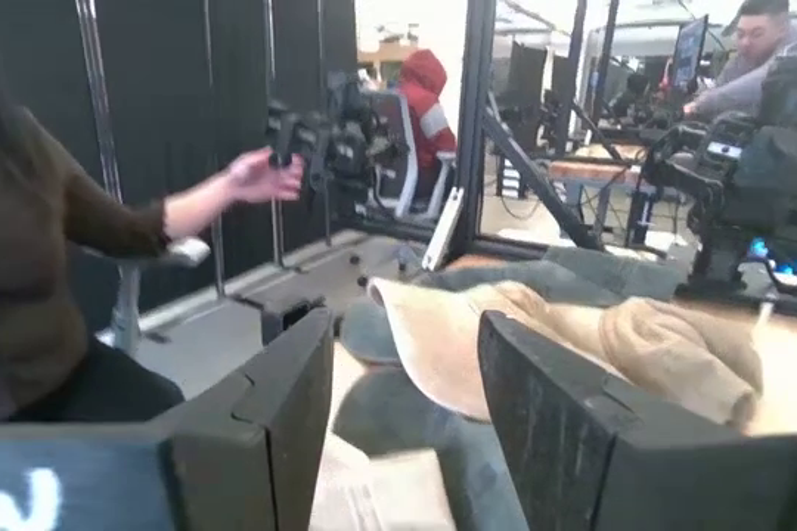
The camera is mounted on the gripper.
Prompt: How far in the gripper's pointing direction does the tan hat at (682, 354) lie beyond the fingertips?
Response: About 8.5 inches

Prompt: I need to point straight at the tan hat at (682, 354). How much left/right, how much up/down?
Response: 9.1 inches to the right, 5.3 inches down

